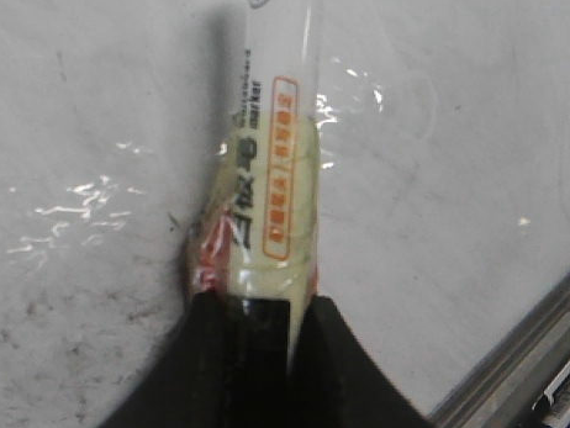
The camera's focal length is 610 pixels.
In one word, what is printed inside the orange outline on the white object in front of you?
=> Characters
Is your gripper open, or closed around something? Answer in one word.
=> Closed
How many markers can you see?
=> Just one
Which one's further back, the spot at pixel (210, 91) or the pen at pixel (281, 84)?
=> The spot at pixel (210, 91)
